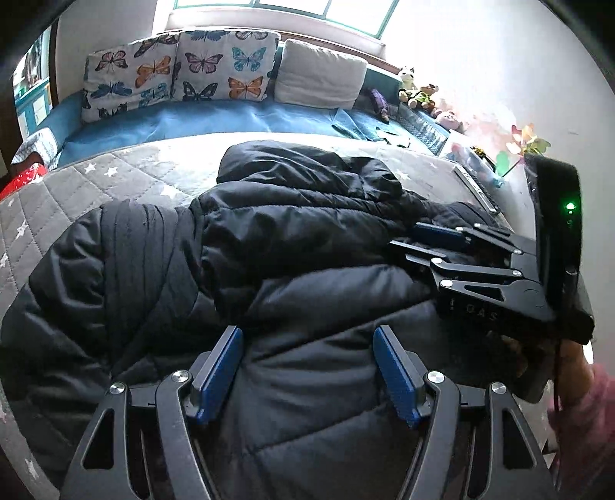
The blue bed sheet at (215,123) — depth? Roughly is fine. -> Roughly 100 centimetres.
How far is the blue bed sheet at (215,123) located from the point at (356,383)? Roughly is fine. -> About 129 centimetres.
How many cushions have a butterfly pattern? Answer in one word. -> Two
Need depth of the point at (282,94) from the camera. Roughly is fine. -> Somewhere near 134 centimetres.
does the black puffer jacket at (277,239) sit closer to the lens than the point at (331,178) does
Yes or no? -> yes
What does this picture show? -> A black padded jacket lies on a grey quilted surface with white stars, with gripper jaws at the bottom, a second gripper on the right, and a blue-covered seat with cushions behind.
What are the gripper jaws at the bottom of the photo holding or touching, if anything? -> The open jaws are at the black padded jacket, but it isn't clear that they have gripped it.
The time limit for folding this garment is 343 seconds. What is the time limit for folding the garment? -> The time limit is 343 seconds.
